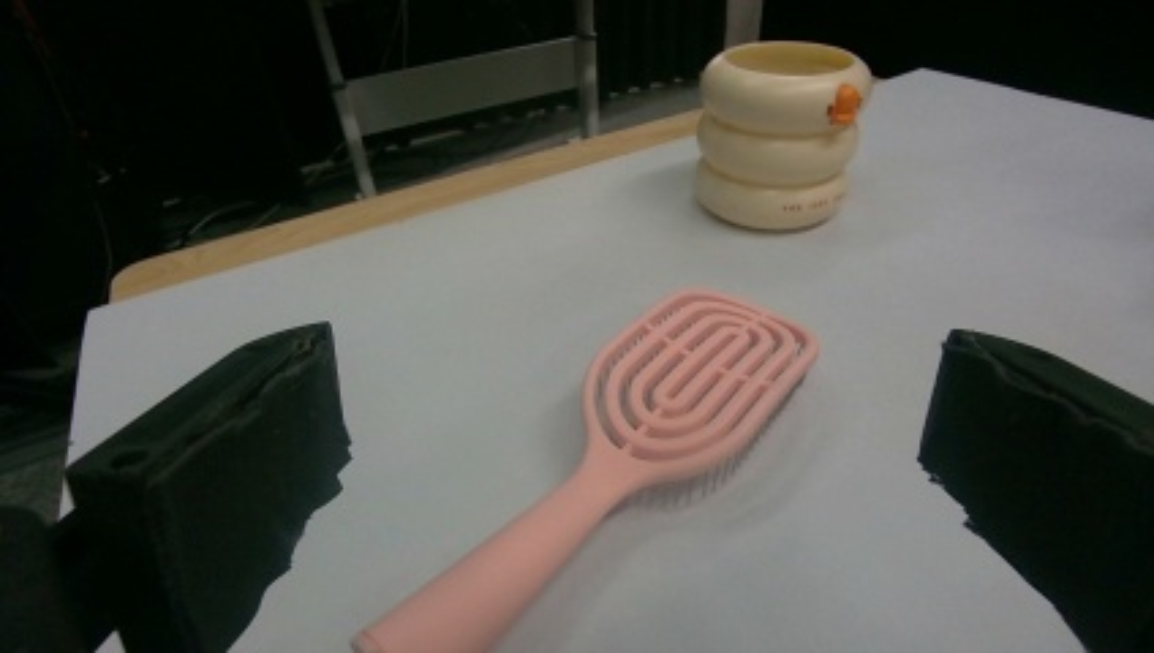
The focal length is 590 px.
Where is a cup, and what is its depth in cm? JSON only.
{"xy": [782, 88], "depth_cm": 33.5}
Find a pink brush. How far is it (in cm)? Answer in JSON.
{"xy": [695, 374], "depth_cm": 24.8}
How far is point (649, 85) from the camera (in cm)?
246.5
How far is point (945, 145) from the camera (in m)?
0.487
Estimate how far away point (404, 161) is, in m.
2.060
